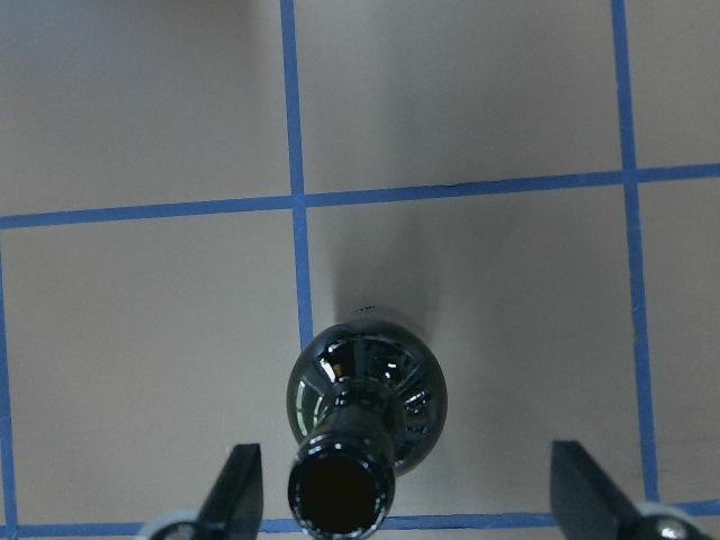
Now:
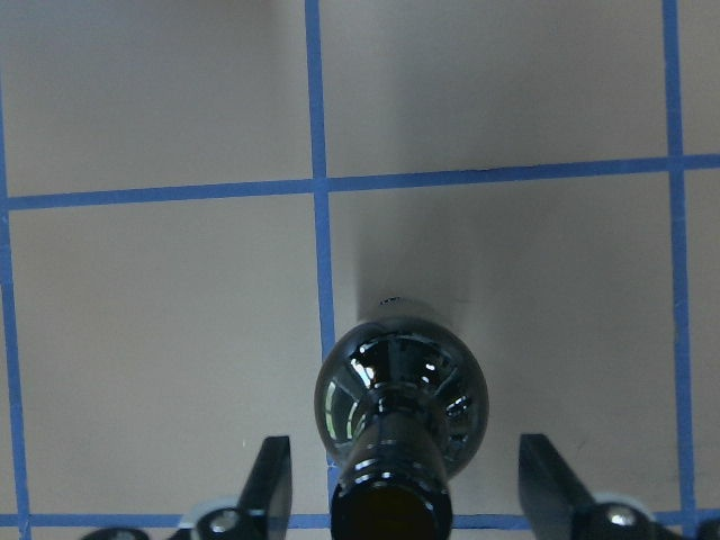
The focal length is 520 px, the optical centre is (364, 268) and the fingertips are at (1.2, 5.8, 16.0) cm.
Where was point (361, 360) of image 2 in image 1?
[329, 359]
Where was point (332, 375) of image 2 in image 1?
[302, 374]
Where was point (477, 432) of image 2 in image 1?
[436, 424]
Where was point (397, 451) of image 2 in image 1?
[349, 428]
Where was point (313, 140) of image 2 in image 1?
[291, 158]
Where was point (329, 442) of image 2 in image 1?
[300, 439]
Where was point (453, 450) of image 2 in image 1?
[414, 441]
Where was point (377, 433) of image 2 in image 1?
[333, 414]
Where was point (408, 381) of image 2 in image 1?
[371, 376]
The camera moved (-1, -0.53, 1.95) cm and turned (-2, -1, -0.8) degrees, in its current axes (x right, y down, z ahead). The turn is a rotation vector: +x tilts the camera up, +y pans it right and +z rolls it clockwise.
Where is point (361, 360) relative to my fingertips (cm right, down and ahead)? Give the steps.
In image 1: (329, 359)
Lens distortion: small
Corrected for the turn = (329, 359) rotated by (2, 1, 0.8) degrees = (337, 340)
Disparity in x = 337 - 361 = -24 px
Pixels from centre = 337 - 364 = -27 px
Depth = (focal length * move right - pixels from centre * move ahead) / disparity = (520 * (-1) - (-27) * 1.95) / (-24) = (-520 - (-52.65)) / (-24) = -467.35 / (-24) = 19.5 cm
Right of the camera = (x - centre x) * depth / focal length = (361 - 364) * 19.5 / 520 = -0.1 cm
Down from the camera = (y - centre y) * depth / focal length = (360 - 268) * 19.5 / 520 = 3.5 cm
From the fingertips = (right, down, depth) - fingertips = (-0.1, 3.5, 19.5) - (1.2, 5.8, 16.0) = (-1.3, -2.3, 3.5) cm
Between the fingers? no
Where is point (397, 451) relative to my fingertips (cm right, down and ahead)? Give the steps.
In image 1: (349, 428)
Lens distortion: small
Corrected for the turn = (349, 428) rotated by (2, 1, 0.8) degrees = (356, 408)
Disparity in y = 408 - 451 = -43 px
Pixels from centre = 408 - 268 = 140 px
Depth = (focal length * move down - pixels from centre * move ahead) / disparity = (520 * (-0.53) - 140 * 1.95) / (-43) = (-275.6 - 273) / (-43) = -548.6 / (-43) = 12.8 cm
Right of the camera = (x - centre x) * depth / focal length = (397 - 364) * 12.8 / 520 = 0.8 cm
Down from the camera = (y - centre y) * depth / focal length = (451 - 268) * 12.8 / 520 = 4.5 cm
From the fingertips = (right, down, depth) - fingertips = (0.8, 4.5, 12.8) - (1.2, 5.8, 16.0) = (-0.4, -1.3, -3.2) cm
Between the fingers? maybe
